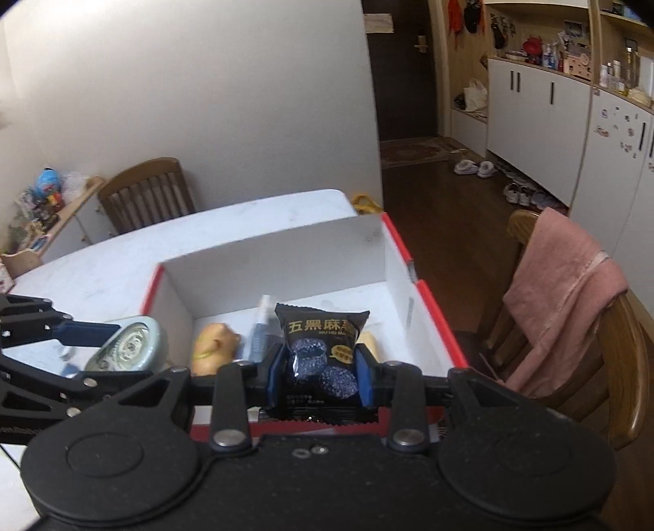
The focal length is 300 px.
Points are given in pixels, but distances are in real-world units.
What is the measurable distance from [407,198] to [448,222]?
0.383 metres

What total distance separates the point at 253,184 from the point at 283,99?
41.2 cm

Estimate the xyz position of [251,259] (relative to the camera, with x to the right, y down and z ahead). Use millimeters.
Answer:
(-83, -24, 358)

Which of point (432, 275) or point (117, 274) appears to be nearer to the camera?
point (117, 274)

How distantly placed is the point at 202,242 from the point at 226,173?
2.710ft

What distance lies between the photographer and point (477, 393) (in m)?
0.079

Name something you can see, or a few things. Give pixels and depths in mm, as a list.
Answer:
- black snack packet [321,347]: 134 mm
- pink towel [564,294]: 363 mm
- yellow toy [213,347]: 313 mm

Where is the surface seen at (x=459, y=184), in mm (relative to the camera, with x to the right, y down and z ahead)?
(1056, -725, 2079)

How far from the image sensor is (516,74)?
1.396m

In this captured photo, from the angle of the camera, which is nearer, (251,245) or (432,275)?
(251,245)

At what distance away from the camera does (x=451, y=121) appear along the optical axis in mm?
2536

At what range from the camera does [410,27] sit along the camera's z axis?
201.5 centimetres

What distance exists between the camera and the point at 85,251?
0.662 meters

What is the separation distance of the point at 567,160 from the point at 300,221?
5.850 ft

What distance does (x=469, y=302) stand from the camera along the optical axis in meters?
1.286

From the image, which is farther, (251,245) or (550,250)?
(550,250)

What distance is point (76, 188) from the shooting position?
1.018 metres

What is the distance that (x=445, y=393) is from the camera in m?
0.085
